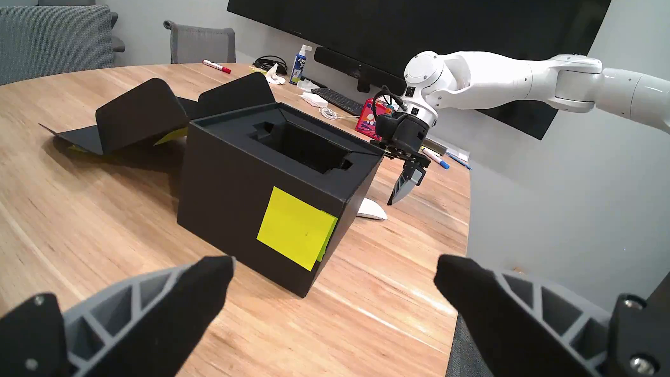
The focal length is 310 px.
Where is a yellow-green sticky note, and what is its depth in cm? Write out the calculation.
Location: (297, 232)
Endpoints: (264, 214), (326, 246)
Size in the image = √((326 − 264)² + (246 − 214)²) = 70 px
Physical size ≈ 8.1 cm
Distance from the camera = focal length × physical size / size in the image = 310 × 8.1 / 70 = 35.9 cm
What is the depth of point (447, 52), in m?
1.276
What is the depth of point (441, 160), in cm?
113.6
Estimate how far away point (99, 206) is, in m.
0.389
